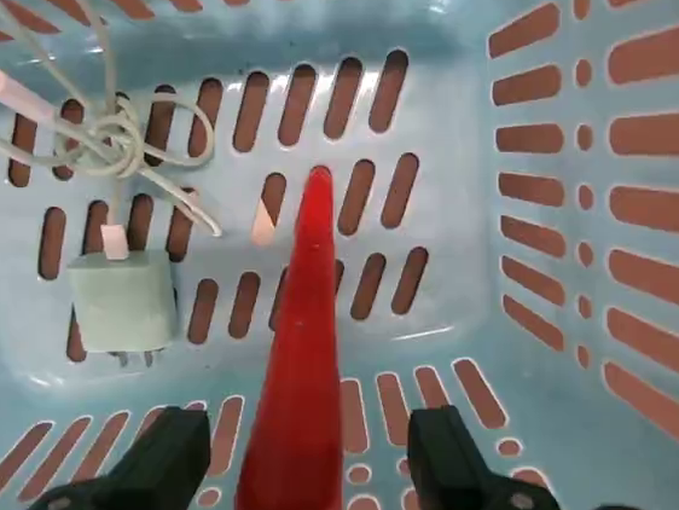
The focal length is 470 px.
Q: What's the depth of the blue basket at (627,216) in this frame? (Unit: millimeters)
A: approx. 135 mm
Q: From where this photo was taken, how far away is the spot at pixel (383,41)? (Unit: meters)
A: approx. 0.218 m
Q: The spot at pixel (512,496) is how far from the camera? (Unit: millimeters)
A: approx. 91 mm
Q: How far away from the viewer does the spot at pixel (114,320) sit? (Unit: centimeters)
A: approx. 21.5 cm
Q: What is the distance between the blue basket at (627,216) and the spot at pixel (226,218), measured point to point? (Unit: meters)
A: approx. 0.172 m
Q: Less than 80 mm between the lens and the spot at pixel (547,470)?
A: no
